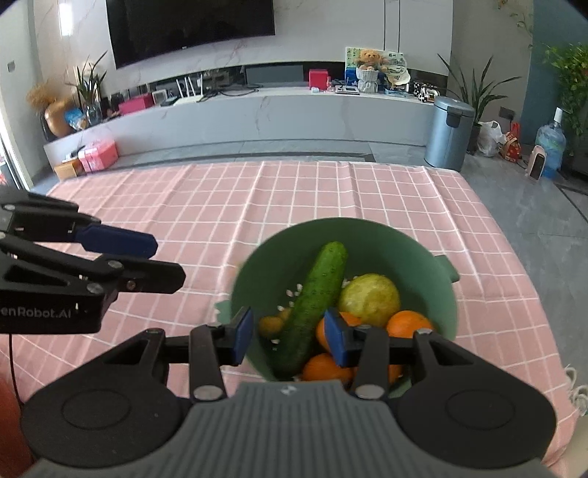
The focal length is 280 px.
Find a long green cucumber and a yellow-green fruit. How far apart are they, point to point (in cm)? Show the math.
Long green cucumber: pixel (321, 288), depth ≈ 24.9 cm
Yellow-green fruit: pixel (270, 325), depth ≈ 24.7 cm
Difference in the image plane ≈ 5.8 cm
Depth difference = 24.9 - 24.7 = 0.2 cm
Distance = √(difference in the image plane² + depth difference²) = √(5.8² + 0.2²) = 5.8 cm
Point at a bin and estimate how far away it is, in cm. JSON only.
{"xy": [452, 117], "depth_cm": 111.6}
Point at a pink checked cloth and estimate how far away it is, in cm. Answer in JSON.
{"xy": [207, 214], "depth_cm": 44.1}
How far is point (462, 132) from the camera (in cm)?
115.7
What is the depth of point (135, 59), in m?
1.372
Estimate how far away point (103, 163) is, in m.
1.626
